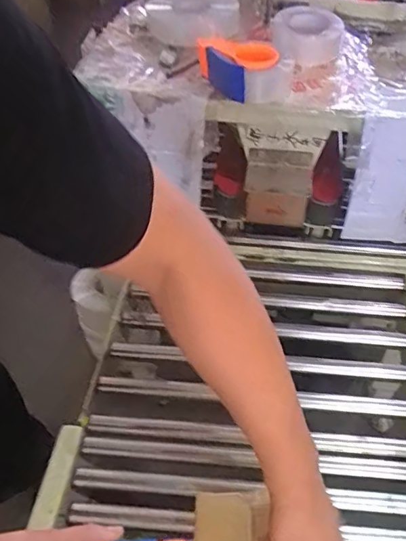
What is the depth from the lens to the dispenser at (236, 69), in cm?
80.2
